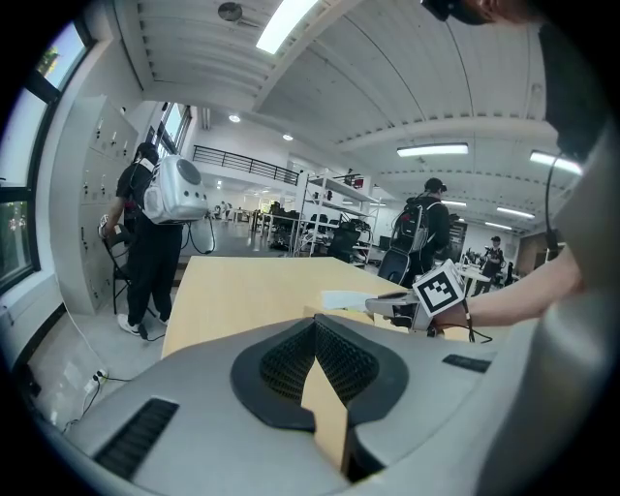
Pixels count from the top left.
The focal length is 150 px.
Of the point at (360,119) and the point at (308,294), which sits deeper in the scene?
The point at (360,119), by depth.
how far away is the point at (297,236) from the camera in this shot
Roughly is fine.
Close to 9 ft.
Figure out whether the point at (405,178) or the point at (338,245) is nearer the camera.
The point at (338,245), by the look of it.
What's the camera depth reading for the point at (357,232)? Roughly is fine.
Depth: 8 ft.
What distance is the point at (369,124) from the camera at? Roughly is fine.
I'd estimate 6 ft.
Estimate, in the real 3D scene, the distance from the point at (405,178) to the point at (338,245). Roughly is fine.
About 10 ft, straight-line.
